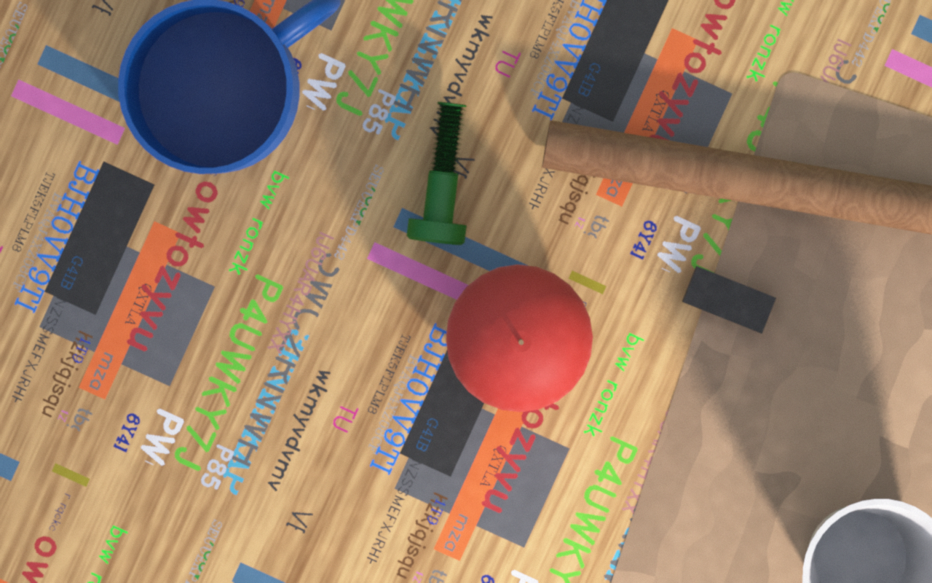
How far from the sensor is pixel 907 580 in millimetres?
1972

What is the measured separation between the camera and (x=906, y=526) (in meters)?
1.95

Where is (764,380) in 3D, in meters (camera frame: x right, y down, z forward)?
(0.156, 0.046, 1.984)

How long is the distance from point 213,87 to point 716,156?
26.3 cm

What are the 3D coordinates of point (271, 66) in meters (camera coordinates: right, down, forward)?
(-0.101, -0.117, 1.972)

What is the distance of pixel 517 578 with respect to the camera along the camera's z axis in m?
1.99

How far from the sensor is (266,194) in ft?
6.49

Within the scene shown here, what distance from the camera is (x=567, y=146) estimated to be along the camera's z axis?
6.408 ft

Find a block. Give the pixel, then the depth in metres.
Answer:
[729, 299], 1.971 metres

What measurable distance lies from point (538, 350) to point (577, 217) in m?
0.10

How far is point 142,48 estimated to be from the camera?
1.93 meters

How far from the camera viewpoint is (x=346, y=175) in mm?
1979

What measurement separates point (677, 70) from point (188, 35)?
0.836 ft

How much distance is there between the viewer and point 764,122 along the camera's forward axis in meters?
1.98

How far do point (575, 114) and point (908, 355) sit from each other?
0.21 m
